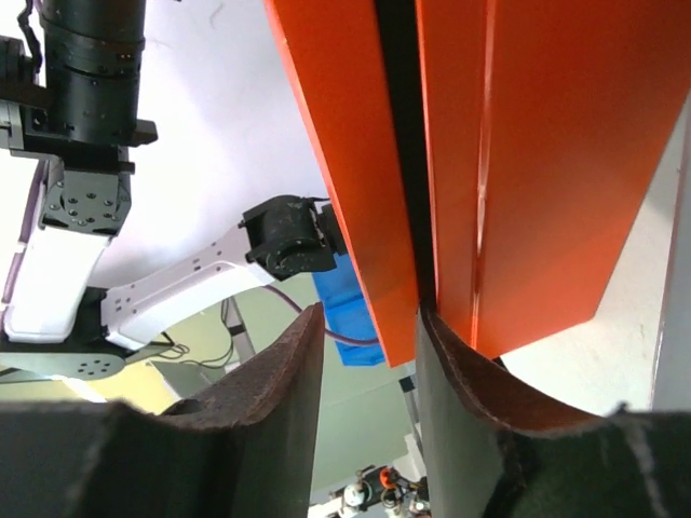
The camera is separated from the point at <615, 28> by 8 centimetres.
The distance from the camera to the point at <526, 200> is 11 centimetres.
The scene depth at the point at <666, 189> is 11 centimetres.
Seen from the camera, the point at <313, 23> lies at a depth of 8 centimetres.
The point at <183, 339> appears at a camera distance of 79 centimetres.
The point at <153, 212> is at a depth of 84 centimetres.
As the crow flies, the point at <183, 339> to the point at <500, 299> is 73 centimetres.
